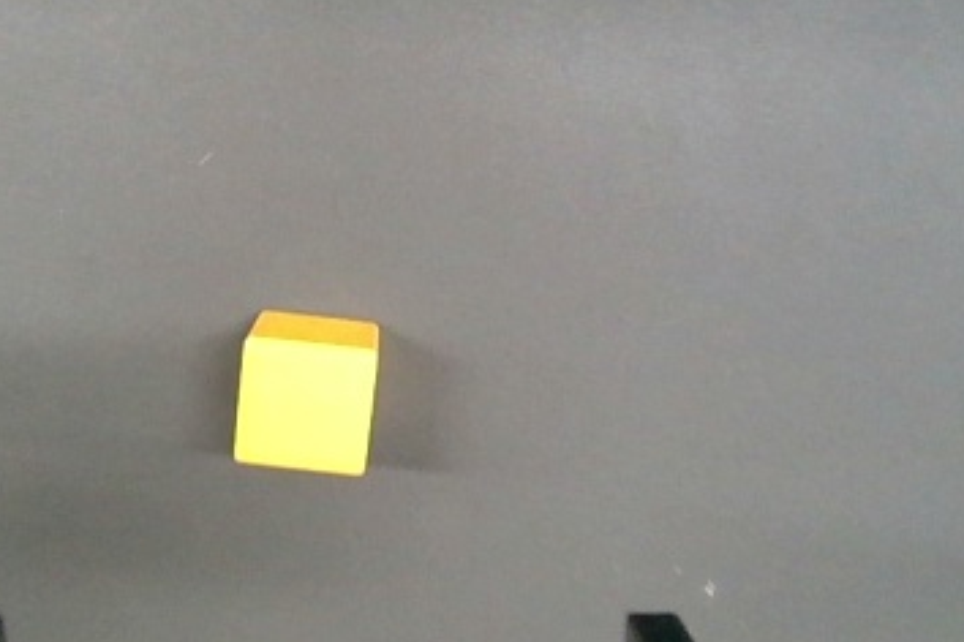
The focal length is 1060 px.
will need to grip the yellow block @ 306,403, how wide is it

1.9 inches

